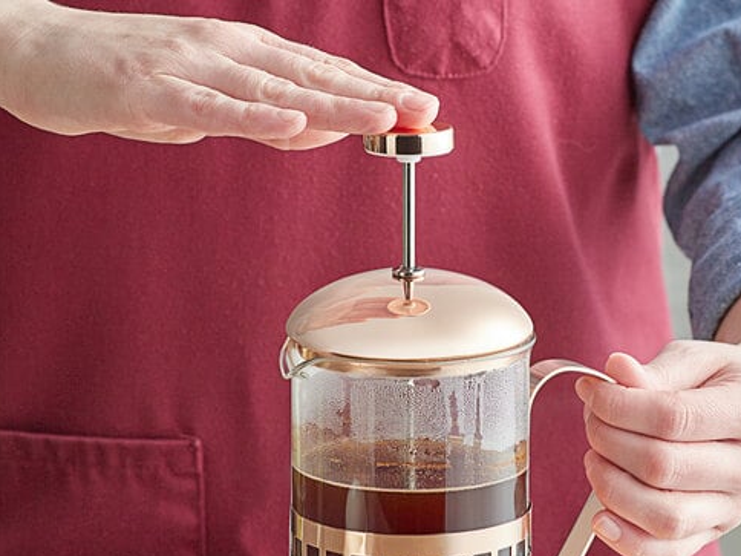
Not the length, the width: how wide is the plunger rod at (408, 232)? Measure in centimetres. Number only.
0.4

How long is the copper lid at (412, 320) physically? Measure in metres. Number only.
0.096

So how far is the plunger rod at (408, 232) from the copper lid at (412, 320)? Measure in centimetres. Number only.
4.6

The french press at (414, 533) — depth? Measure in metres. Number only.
1.127

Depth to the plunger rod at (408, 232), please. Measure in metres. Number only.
1.137

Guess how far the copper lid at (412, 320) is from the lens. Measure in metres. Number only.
1.110

